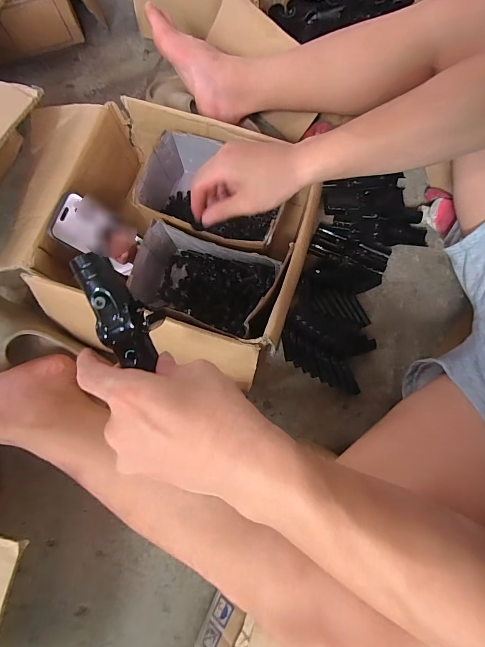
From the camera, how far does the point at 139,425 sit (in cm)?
22.2

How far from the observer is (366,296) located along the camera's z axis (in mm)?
553

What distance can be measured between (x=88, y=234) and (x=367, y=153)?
373 mm

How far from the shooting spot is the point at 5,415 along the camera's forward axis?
41.3 cm

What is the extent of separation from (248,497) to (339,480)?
2.29 inches

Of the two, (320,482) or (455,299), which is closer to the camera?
(320,482)

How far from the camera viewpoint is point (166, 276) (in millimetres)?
551

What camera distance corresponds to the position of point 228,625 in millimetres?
365

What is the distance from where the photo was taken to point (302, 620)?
0.276 meters

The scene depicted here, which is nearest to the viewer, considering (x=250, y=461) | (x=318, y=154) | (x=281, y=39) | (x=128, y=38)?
(x=250, y=461)

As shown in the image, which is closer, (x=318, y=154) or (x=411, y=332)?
(x=318, y=154)

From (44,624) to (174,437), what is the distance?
0.428 meters

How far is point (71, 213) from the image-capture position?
45.0 cm

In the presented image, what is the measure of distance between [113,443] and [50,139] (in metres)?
0.489

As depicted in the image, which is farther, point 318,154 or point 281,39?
point 281,39

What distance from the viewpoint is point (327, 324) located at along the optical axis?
0.513 metres

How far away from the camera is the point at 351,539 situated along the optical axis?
214mm

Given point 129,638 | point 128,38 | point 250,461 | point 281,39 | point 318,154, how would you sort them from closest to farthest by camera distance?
1. point 250,461
2. point 318,154
3. point 129,638
4. point 281,39
5. point 128,38

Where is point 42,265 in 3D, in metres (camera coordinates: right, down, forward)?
(-0.252, -0.077, 0.444)

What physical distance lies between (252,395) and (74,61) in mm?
750

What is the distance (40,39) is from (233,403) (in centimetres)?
84.3

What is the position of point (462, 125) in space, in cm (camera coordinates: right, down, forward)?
(22.0, -19.8, 31.2)

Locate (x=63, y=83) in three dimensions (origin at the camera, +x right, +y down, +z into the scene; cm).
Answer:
(-35.7, -48.1, 65.6)
